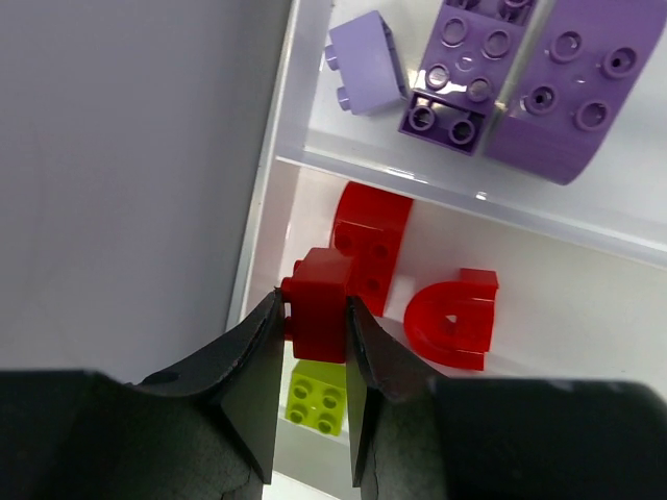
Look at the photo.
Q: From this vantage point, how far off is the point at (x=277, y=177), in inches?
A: Around 7.0 inches
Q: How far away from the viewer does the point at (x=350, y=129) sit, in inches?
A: Around 7.4 inches
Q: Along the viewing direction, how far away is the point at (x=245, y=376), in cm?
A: Around 8.0 centimetres
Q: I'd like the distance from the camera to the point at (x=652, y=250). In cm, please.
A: Around 16.8 centimetres
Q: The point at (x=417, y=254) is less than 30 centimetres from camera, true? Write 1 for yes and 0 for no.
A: 1
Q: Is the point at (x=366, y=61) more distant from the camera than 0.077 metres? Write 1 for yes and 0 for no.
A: 1
